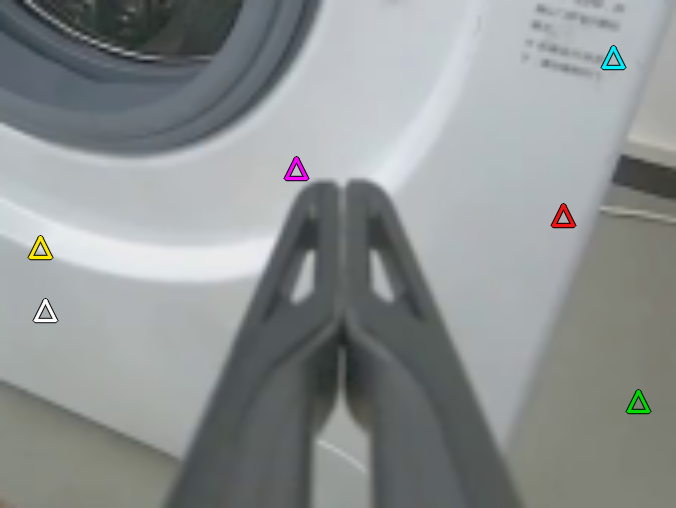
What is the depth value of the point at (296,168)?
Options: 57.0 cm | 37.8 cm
37.8 cm
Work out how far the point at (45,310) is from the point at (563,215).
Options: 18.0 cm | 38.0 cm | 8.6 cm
38.0 cm
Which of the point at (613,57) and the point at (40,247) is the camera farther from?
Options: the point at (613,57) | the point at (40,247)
the point at (40,247)
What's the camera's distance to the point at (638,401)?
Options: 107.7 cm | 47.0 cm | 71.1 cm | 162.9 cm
71.1 cm
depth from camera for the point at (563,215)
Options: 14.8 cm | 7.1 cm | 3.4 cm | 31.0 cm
31.0 cm
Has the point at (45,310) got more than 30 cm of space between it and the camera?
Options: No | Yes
Yes
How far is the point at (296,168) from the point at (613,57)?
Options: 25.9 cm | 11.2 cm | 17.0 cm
17.0 cm
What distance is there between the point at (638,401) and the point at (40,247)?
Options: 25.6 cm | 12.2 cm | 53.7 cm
53.7 cm
